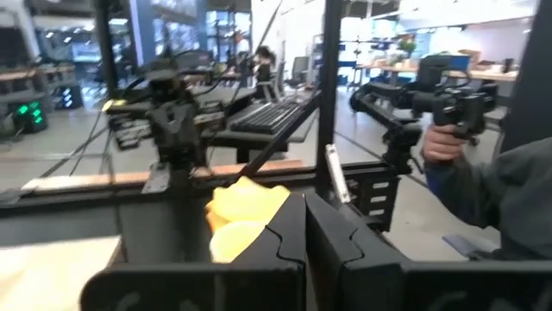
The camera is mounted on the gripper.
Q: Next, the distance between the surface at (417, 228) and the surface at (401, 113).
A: 163.1 centimeters
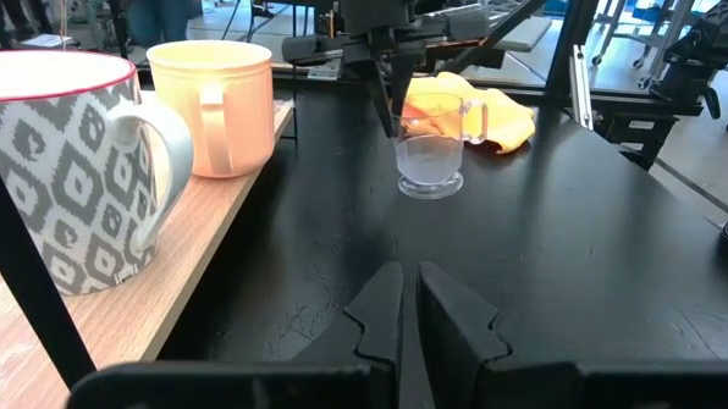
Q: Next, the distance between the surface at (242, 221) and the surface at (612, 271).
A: 31.5 centimeters
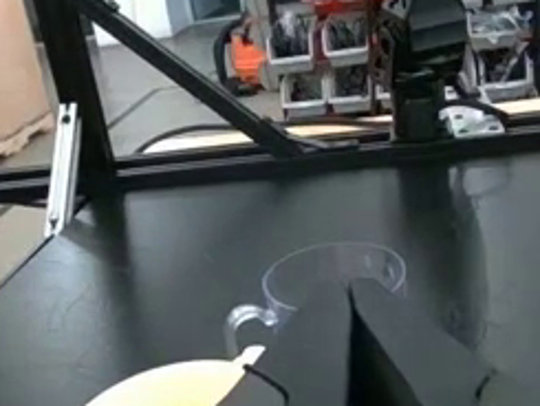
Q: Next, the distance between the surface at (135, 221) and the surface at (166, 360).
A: 22.2 centimeters
